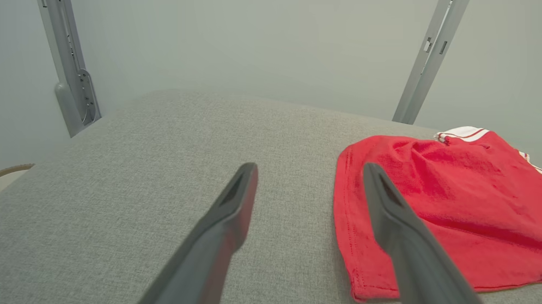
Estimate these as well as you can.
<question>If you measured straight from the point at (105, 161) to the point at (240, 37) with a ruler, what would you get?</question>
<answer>21.3 inches</answer>
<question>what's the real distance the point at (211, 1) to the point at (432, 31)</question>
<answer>23.0 inches</answer>
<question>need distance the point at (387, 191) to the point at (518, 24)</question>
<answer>34.6 inches</answer>
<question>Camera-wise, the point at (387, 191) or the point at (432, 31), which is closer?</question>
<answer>the point at (387, 191)</answer>
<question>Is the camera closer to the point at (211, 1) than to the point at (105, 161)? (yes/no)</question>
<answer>no</answer>
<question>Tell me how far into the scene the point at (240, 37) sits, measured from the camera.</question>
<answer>29.1 inches</answer>
